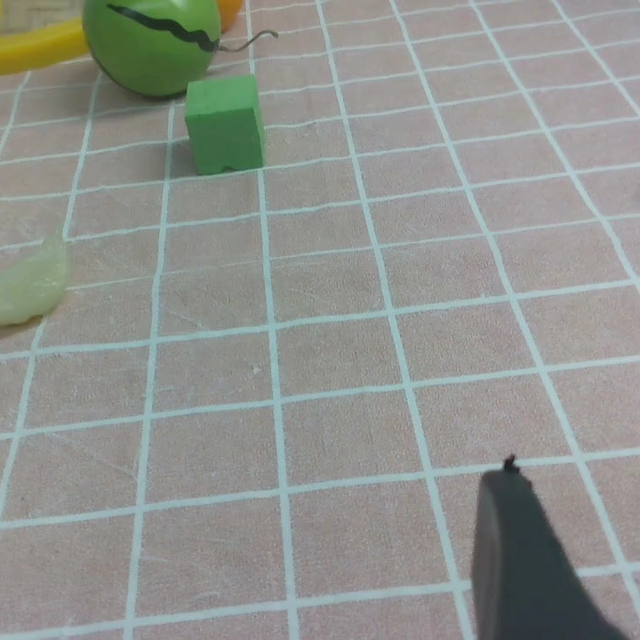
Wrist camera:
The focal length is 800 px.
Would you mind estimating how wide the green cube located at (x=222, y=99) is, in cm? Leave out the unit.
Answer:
3.6
